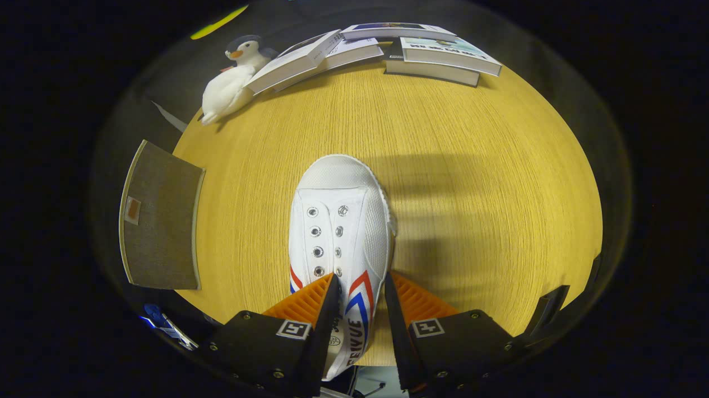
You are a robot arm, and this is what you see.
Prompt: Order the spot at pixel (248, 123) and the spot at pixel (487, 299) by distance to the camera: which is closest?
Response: the spot at pixel (487, 299)

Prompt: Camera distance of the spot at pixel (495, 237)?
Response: 14.6 cm

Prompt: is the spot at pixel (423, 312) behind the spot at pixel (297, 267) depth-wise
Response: no

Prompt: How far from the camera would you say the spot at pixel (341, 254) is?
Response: 13.3 cm

